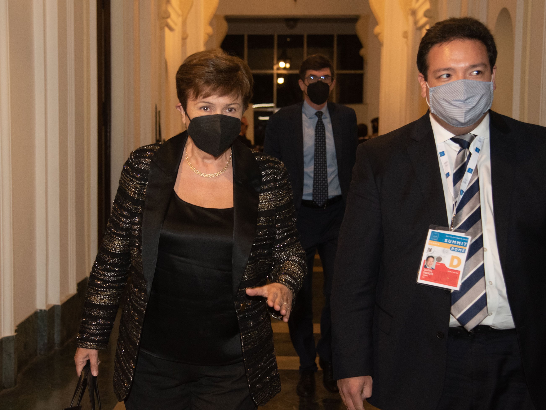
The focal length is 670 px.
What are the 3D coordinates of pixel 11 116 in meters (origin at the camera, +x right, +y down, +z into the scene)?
(-1.56, -0.53, 3.91)

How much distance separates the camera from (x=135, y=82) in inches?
291

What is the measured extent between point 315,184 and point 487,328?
2.27 m

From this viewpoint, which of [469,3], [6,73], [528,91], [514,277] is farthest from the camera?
[469,3]

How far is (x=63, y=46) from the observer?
4.69 meters

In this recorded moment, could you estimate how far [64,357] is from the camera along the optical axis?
442 cm

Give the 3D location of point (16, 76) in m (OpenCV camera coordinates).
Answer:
(-1.57, -0.79, 4.00)

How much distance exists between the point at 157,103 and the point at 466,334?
7.44m

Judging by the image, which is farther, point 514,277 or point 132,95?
point 132,95

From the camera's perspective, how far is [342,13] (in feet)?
55.7

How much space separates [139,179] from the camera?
6.42 ft

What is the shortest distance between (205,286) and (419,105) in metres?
7.61

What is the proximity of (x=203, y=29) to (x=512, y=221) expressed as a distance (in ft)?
37.7

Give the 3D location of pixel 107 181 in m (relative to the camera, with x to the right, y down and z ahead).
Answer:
(-1.73, -0.25, 6.88)

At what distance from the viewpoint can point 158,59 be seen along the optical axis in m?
8.48

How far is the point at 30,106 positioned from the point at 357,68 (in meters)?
16.1

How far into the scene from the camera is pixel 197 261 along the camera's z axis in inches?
74.8

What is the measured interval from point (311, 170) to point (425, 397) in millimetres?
2378

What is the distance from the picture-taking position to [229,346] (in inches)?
76.2

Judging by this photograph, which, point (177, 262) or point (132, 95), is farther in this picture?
point (132, 95)

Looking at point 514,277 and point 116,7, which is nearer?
point 514,277

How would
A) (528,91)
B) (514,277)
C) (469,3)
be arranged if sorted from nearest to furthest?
(514,277) → (528,91) → (469,3)

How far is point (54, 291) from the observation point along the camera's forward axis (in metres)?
4.60
